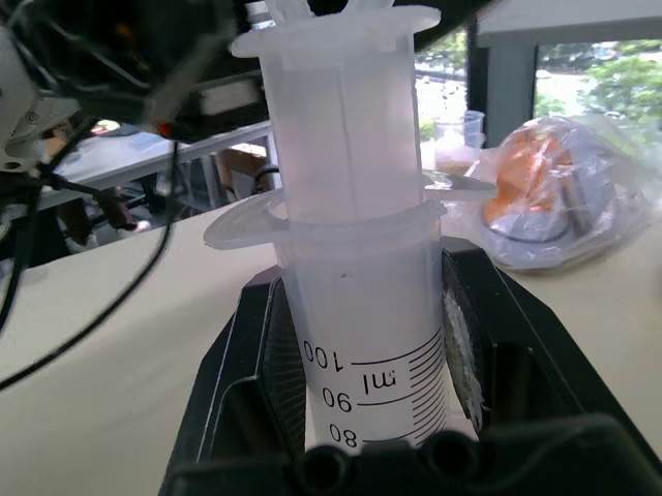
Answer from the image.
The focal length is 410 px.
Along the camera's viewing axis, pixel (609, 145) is thirty-eight centimetres out.
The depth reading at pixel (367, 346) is eight centimetres.
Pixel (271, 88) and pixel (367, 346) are five centimetres apart.
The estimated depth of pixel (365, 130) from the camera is seven centimetres.
